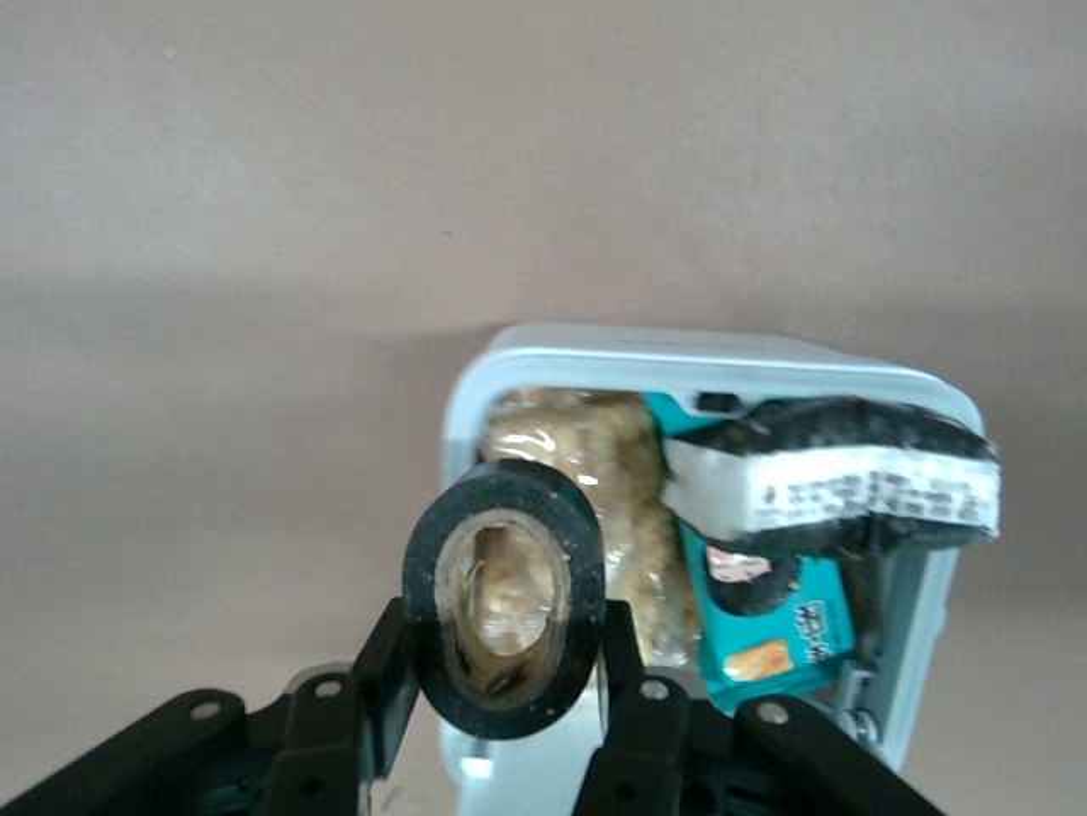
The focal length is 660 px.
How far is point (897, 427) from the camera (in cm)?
17.5
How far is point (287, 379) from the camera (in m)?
0.297
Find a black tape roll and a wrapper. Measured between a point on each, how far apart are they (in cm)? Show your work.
Black tape roll: pixel (505, 599), depth ≈ 17.8 cm
Wrapper: pixel (850, 446), depth ≈ 17.5 cm
Difference in the image plane ≈ 10.1 cm
Depth difference = 17.8 − 17.5 = 0.3 cm
Straight-line distance = √(difference in the image plane² + depth difference²) = √(10.1² + 0.3²) = 10.1 cm
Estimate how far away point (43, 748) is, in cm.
34.7
